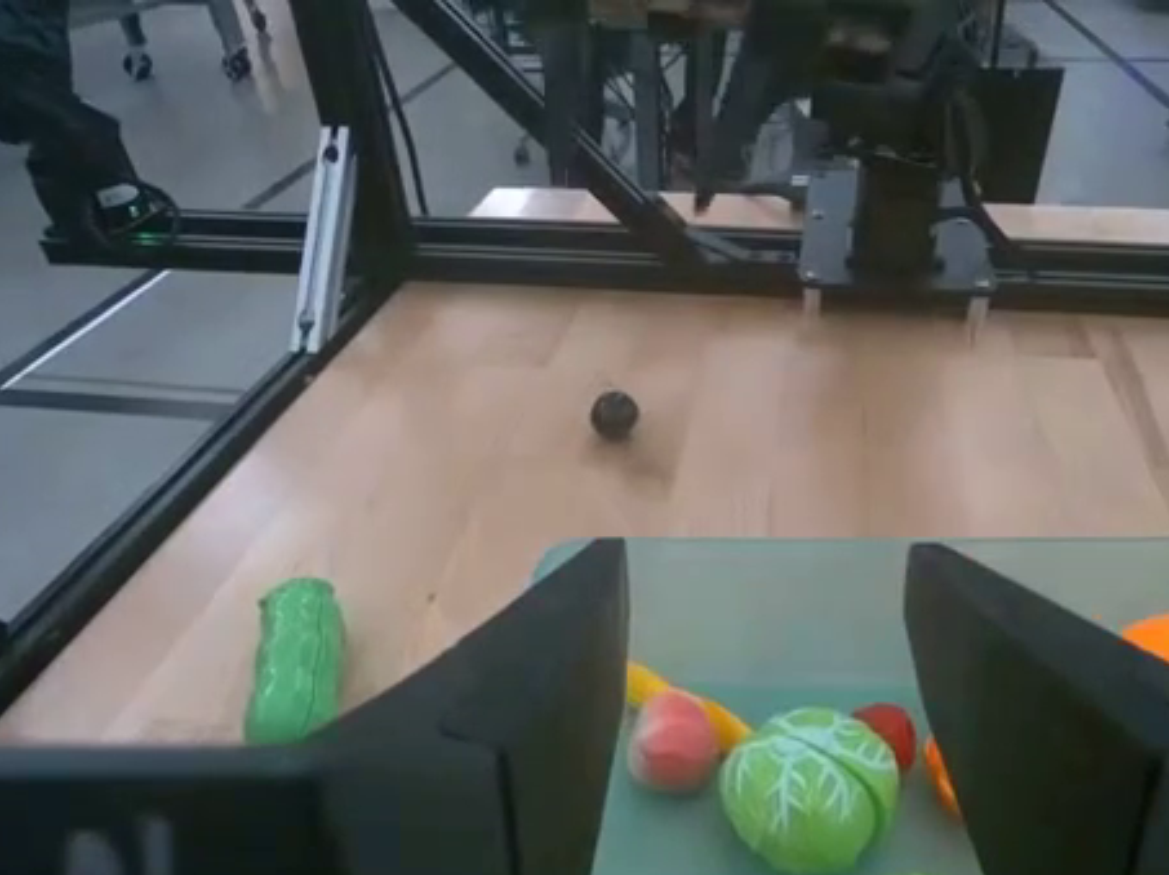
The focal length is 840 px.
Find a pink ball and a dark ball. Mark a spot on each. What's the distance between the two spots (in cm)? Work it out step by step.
Pink ball: at (674, 739), depth ~ 27.5 cm
Dark ball: at (618, 414), depth ~ 43.8 cm
Offset across the image ~ 12.0 cm
Depth offset = 43.8 - 27.5 = 16.3 cm
Total distance = sqrt(offset across the image**2 + depth offset**2) = sqrt(12.0**2 + 16.3**2) = 20.2 cm
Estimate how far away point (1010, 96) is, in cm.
198.6
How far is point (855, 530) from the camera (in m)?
0.389
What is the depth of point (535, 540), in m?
0.389
